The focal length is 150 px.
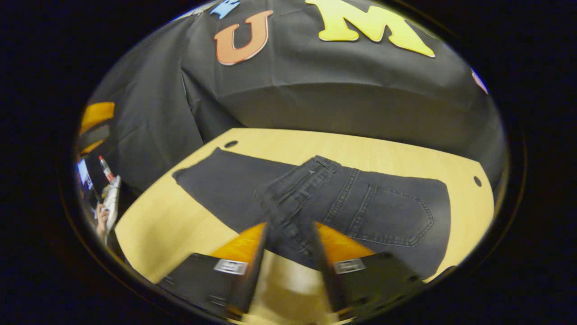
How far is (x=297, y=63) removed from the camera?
0.340 metres

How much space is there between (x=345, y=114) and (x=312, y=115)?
116 mm

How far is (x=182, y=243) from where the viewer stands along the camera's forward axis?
18.7 centimetres

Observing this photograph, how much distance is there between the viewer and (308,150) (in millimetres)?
395

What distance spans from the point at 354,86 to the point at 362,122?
0.440 feet

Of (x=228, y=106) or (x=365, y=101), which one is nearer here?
(x=365, y=101)

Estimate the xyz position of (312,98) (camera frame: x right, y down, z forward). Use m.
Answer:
(0.073, -0.240, 0.408)

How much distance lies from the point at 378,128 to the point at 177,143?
42.22 inches

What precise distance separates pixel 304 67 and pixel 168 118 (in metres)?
0.849

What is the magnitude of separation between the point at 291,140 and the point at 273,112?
0.563 feet

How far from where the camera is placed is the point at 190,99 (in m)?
0.597

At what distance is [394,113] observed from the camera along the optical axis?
0.312 meters

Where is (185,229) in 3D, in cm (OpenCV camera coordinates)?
(-21.5, 14.8, 21.7)

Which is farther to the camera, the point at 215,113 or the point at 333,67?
the point at 215,113

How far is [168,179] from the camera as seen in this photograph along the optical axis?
0.383 m

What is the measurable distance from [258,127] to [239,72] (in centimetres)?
30.1

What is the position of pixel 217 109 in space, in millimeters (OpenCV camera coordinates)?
(-375, -333, 641)

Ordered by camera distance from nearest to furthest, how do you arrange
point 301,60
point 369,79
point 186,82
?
point 369,79 < point 301,60 < point 186,82

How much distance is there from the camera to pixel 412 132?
1.058 feet

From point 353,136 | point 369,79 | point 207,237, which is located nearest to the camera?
point 207,237

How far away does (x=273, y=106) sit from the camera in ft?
1.674

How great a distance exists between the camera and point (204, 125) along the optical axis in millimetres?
693

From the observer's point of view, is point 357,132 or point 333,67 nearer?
point 333,67
